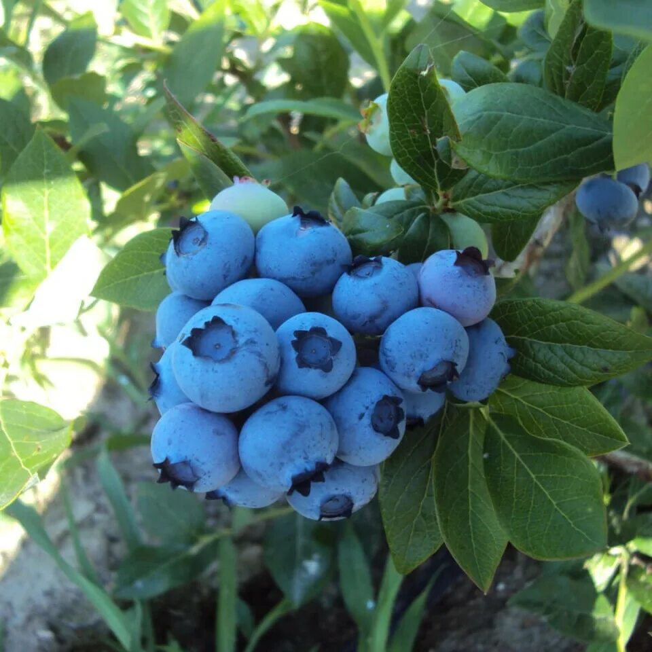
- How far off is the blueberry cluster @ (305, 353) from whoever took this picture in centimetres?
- 16.4 cm.
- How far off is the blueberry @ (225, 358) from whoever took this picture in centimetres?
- 15.9 cm.
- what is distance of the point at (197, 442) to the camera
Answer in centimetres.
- 16.3 cm.
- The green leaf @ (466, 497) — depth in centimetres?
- 19.8 cm.
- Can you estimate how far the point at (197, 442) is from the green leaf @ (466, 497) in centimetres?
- 6.1 cm.
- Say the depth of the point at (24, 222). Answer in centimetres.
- 25.4 cm.
